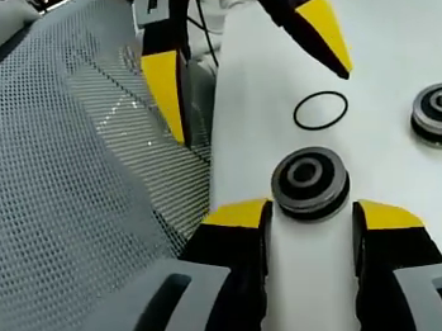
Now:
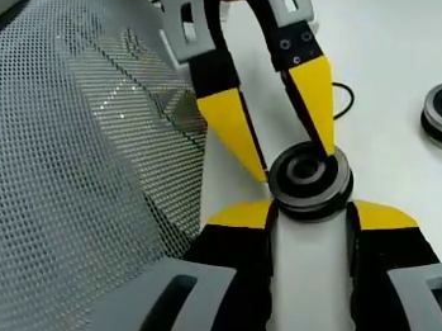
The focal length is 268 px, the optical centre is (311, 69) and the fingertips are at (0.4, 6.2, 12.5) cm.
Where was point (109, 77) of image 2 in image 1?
[109, 94]
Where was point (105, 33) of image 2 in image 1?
[102, 51]
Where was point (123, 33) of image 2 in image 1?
[121, 50]
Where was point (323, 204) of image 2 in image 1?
[321, 205]
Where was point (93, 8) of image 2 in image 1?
[90, 28]
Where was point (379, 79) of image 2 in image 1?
[371, 82]
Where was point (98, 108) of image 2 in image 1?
[100, 123]
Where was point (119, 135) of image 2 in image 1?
[123, 148]
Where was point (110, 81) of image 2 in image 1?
[110, 97]
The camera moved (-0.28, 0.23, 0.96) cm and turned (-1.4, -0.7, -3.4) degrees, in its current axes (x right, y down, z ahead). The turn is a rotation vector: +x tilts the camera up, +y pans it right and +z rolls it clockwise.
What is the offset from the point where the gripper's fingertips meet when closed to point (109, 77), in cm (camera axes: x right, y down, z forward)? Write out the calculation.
Match in image 1: (109, 94)
Lens distortion: too large to triangulate
Depth by eye ~ 16.5 cm
Right of the camera ~ -15.7 cm
Down from the camera ~ 0.7 cm
Offset = (right, down, depth) - fingertips = (-15.7, 0.7, 16.5) - (0.4, 6.2, 12.5) = (-16.1, -5.5, 4.0) cm
If I closed now, would that point be between the fingertips? no
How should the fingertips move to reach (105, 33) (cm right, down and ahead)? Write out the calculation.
Match in image 1: (102, 51)
Lens distortion: too large to triangulate
Depth by eye ~ 18.1 cm
Right of the camera ~ -17.8 cm
Down from the camera ~ -3.1 cm
Offset = (right, down, depth) - fingertips = (-17.8, -3.1, 18.1) - (0.4, 6.2, 12.5) = (-18.2, -9.3, 5.6) cm
If I closed now, would that point be between the fingertips? no
